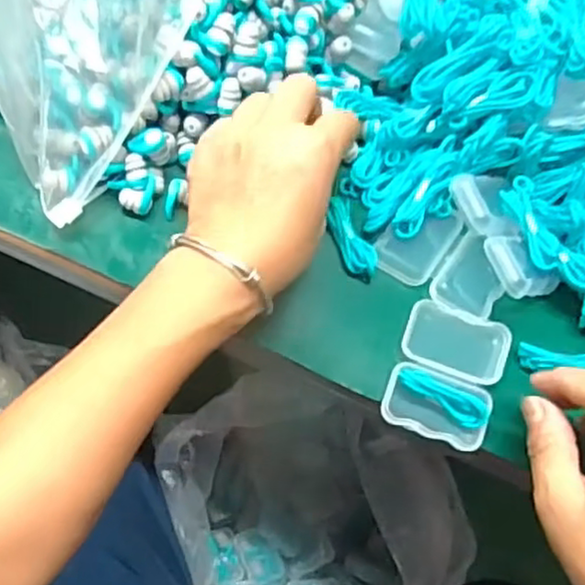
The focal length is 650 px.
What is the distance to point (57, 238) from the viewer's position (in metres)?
0.38

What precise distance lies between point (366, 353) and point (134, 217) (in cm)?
15.8

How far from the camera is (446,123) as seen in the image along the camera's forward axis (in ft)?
1.35

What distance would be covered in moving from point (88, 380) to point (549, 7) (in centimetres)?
31.8

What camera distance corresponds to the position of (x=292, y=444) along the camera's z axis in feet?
2.17

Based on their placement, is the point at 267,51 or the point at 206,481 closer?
the point at 267,51

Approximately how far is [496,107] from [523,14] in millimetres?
54

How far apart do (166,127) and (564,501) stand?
0.29m

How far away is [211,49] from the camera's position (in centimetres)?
38.3

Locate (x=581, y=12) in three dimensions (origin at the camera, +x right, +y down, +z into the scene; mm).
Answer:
(142, -138, 417)

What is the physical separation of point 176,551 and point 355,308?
286 millimetres

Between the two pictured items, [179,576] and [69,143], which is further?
[179,576]

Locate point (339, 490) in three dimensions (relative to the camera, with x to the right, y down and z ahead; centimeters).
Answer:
(4.5, 20.7, 67.3)

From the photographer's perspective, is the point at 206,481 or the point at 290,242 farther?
the point at 206,481

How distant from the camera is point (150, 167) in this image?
0.39 m

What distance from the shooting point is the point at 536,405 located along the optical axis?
1.151 ft

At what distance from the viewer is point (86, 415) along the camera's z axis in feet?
0.92

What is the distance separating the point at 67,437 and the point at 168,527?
312 mm

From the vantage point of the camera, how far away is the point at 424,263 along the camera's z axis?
0.41 meters

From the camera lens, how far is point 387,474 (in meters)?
0.54

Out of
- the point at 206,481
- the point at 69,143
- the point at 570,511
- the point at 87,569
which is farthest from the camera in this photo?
the point at 206,481

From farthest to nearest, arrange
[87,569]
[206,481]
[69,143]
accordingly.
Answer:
[206,481]
[87,569]
[69,143]

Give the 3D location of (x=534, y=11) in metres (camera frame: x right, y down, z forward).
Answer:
(0.121, -0.144, 0.425)
